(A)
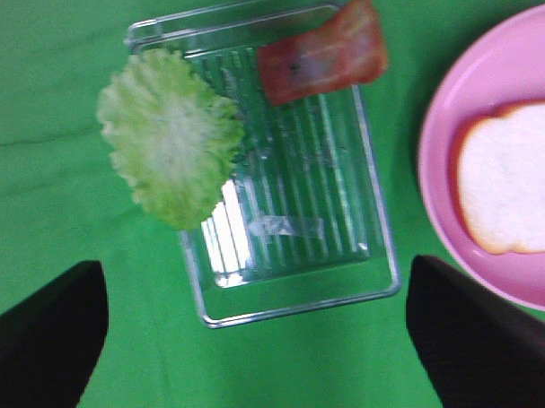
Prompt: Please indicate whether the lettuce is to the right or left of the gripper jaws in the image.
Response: left

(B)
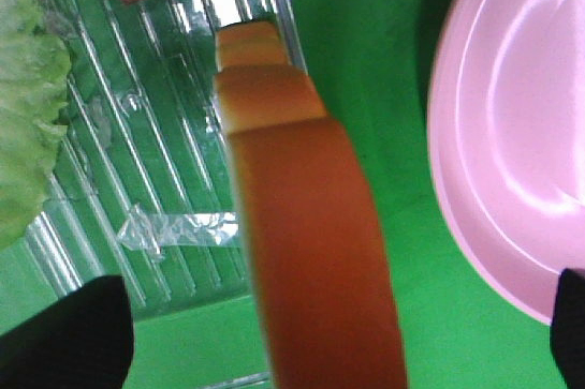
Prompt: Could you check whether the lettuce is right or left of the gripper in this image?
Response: left

